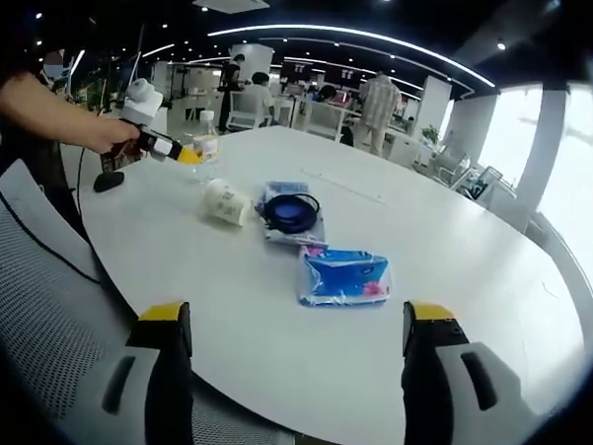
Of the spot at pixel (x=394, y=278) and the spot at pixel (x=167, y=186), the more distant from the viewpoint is the spot at pixel (x=167, y=186).
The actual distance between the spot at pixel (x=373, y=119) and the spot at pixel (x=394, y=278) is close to 2653 mm.
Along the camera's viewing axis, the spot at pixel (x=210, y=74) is 4494 mm out.
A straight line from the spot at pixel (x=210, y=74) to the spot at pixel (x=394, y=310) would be 6633 mm long.
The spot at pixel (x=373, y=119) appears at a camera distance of 2376 mm.
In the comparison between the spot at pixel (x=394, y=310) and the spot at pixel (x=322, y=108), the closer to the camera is the spot at pixel (x=394, y=310).
